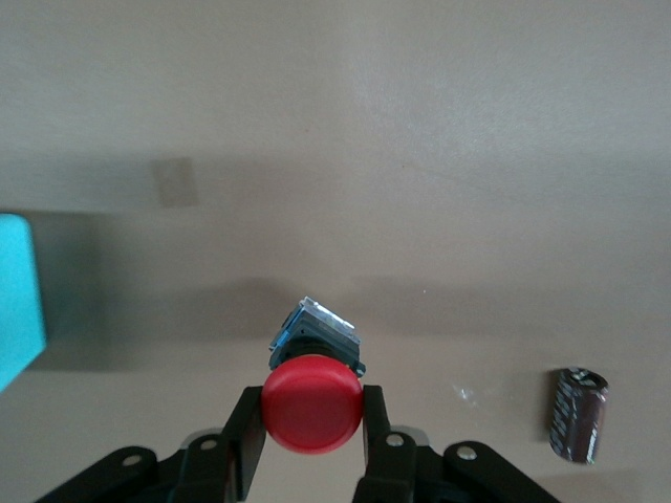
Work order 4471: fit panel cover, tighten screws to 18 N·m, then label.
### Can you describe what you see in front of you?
A red push button with a dark base is at the tips of my black gripper fingers, above a plain greyish surface. A small dark cylinder with pale printing lies to the right, and part of a bright blue object shows at the left edge.

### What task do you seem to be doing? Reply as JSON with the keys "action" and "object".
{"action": "grasping", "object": "red push button"}

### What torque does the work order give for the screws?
The work order gives a torque of 18 N·m.

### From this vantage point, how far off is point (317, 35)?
Approximately 23.2 centimetres.

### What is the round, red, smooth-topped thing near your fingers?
A push button

